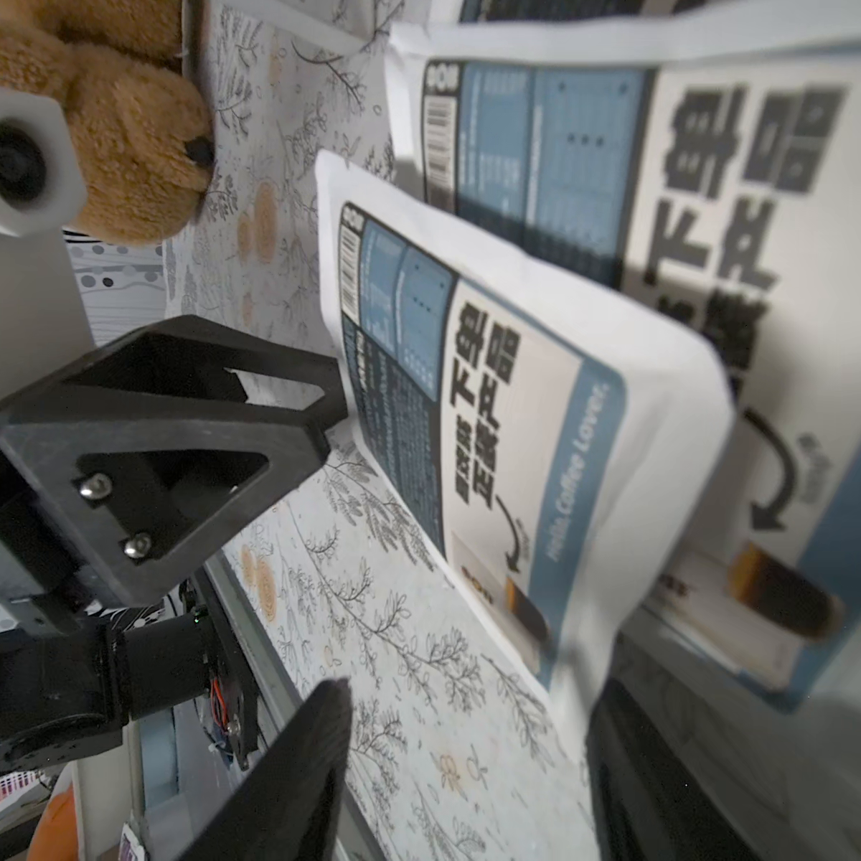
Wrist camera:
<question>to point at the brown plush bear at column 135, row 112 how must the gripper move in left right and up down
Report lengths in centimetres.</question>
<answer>Left by 20.7 centimeters; up by 11.9 centimeters</answer>
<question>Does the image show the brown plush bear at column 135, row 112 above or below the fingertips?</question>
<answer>Above</answer>
